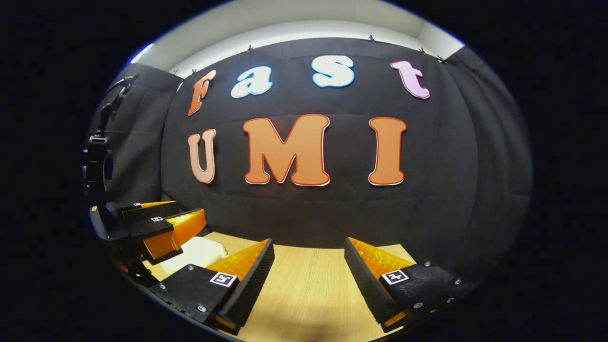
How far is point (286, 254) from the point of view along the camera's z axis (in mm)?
618

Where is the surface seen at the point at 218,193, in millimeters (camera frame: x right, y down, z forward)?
(-441, 104, 681)

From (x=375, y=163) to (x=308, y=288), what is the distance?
0.586 m

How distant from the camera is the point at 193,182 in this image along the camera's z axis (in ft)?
2.297

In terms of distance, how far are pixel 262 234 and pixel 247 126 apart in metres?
0.592

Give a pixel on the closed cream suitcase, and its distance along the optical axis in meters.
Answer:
(197, 251), 0.360 meters

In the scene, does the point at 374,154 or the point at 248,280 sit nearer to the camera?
the point at 248,280

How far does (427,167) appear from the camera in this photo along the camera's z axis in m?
0.514

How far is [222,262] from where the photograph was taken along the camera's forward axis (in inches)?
3.42

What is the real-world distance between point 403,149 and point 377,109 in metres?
0.215

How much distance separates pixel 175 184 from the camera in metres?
0.735

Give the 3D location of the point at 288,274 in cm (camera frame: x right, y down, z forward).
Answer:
(-6.6, 43.5, 47.2)

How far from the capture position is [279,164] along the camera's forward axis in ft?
1.941

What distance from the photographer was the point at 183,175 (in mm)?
706

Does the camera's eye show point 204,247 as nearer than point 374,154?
Yes

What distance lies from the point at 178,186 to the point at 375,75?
1304mm

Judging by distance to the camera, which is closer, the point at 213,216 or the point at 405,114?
the point at 405,114

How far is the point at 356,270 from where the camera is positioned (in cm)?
9.5
